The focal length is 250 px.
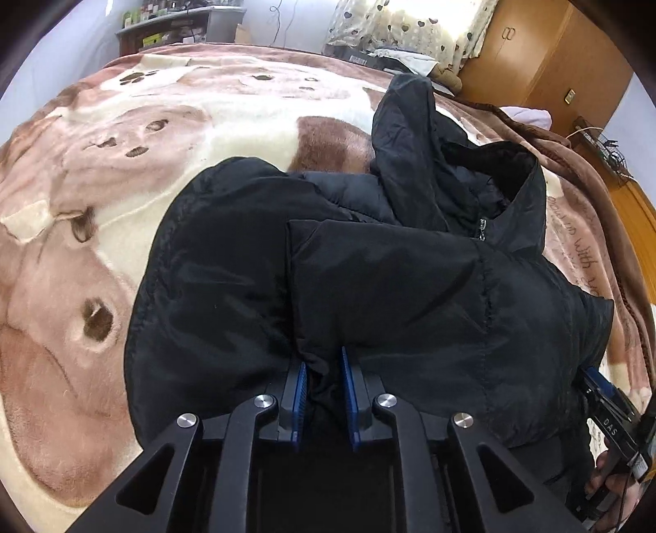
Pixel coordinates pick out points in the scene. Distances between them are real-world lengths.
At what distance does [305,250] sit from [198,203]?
0.203 ft

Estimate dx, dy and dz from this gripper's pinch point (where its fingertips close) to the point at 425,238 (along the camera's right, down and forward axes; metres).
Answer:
(0.057, -0.062, 0.005)

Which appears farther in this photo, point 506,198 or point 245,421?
point 506,198

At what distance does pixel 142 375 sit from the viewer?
0.09 m

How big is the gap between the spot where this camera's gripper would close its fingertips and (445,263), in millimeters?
84

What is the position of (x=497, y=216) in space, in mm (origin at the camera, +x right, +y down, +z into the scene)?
(198, -81, 235)

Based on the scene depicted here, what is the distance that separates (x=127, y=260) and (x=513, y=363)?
29.1cm

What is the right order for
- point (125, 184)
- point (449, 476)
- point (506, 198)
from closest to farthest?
point (449, 476) < point (125, 184) < point (506, 198)

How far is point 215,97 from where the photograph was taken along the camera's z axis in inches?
12.11

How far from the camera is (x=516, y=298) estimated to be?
139 millimetres

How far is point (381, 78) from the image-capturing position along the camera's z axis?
0.60 meters

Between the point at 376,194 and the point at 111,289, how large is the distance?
0.747ft

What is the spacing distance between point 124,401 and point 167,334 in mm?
82

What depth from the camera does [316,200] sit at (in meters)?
0.13

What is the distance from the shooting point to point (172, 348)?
0.09 meters

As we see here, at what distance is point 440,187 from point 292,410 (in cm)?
22.2

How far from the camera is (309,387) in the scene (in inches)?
4.17

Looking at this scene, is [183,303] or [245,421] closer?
[245,421]

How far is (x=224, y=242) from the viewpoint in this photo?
11.0 cm

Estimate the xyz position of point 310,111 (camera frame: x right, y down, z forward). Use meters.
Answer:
(-0.024, -0.273, 0.325)

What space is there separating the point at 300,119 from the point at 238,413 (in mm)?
353

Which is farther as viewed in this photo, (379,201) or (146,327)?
(379,201)

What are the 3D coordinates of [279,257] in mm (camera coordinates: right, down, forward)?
(-22, -14, 117)

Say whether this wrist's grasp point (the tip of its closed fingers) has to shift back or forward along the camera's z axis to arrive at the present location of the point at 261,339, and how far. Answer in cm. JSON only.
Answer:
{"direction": "back", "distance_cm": 2.4}

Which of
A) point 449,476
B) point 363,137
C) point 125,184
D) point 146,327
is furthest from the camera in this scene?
point 363,137

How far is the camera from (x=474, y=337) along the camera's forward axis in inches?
5.19

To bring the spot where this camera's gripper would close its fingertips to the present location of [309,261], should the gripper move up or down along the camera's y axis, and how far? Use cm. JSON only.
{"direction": "up", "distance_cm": 4.6}
